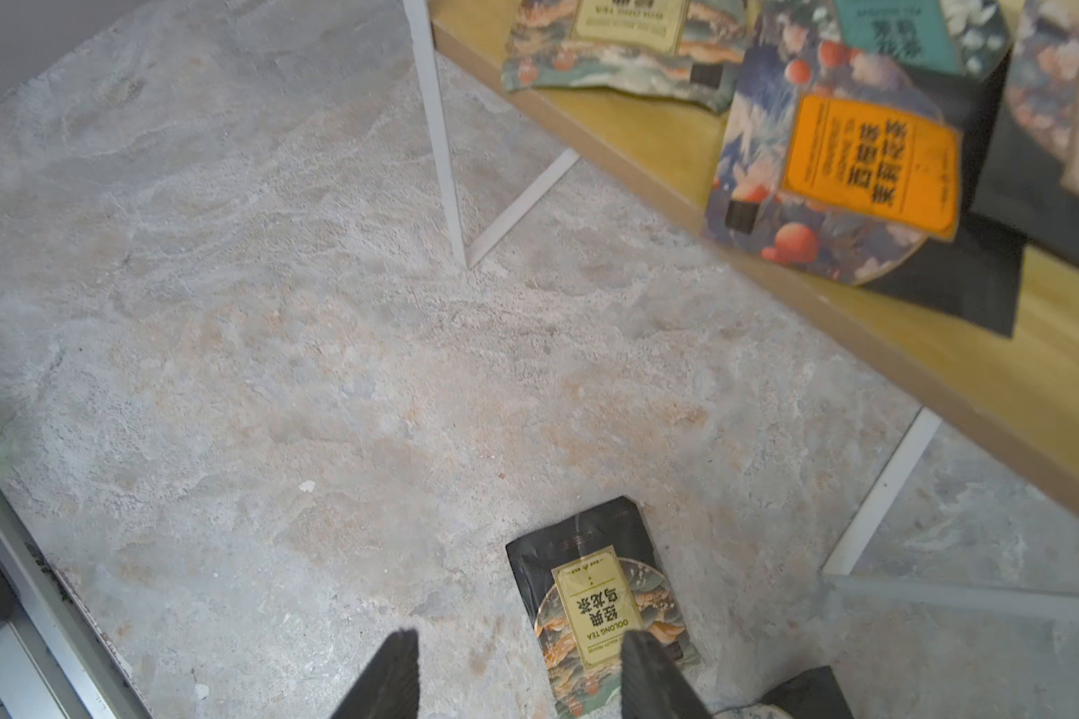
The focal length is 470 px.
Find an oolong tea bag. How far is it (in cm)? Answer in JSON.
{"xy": [592, 582], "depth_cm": 26.3}
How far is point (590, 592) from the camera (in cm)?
26.1
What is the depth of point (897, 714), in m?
0.242
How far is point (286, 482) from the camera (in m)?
0.288
